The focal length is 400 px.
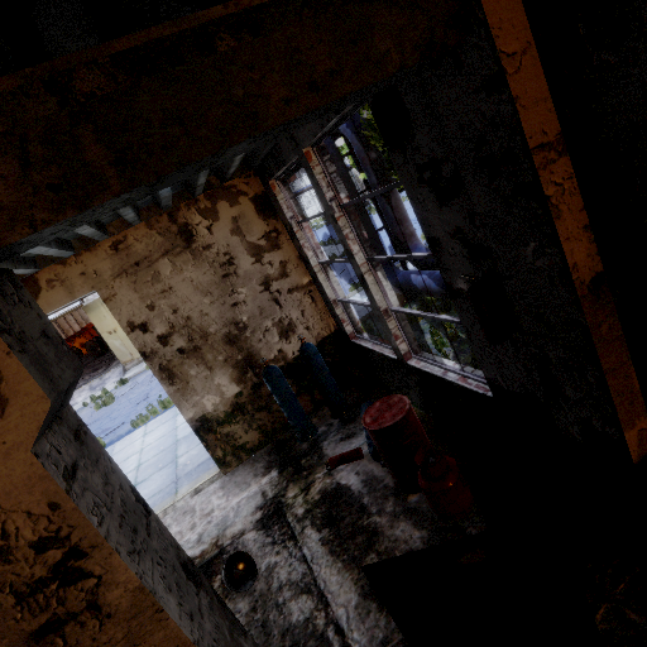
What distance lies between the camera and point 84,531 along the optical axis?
1532 mm

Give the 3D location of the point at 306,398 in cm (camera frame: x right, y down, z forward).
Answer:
(-32, 145, 792)

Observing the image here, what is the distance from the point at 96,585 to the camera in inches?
61.8

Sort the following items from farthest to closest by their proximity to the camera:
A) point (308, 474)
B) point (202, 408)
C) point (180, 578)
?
point (202, 408) → point (308, 474) → point (180, 578)

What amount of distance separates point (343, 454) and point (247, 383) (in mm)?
2367

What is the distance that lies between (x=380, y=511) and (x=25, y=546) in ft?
13.7

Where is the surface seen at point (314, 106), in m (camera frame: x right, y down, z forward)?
(-0.04, -0.95, 1.75)

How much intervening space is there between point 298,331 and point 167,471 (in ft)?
14.8

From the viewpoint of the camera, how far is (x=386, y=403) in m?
5.05

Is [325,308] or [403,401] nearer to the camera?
[403,401]

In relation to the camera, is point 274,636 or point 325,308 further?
point 325,308

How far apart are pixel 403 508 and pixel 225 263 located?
477cm

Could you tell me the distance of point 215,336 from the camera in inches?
283

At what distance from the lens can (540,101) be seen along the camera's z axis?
196 cm

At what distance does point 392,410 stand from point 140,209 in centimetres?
489

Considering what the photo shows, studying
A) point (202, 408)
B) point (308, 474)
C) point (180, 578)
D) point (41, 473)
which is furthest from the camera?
point (202, 408)

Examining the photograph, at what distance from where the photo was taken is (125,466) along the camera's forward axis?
10599 mm

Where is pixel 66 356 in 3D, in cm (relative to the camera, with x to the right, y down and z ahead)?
(-111, 14, 181)

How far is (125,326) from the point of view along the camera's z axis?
6.71 metres

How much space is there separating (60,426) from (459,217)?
2.83 m

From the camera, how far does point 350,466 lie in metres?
5.99

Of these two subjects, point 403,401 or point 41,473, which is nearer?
point 41,473

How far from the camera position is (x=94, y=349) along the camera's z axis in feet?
110
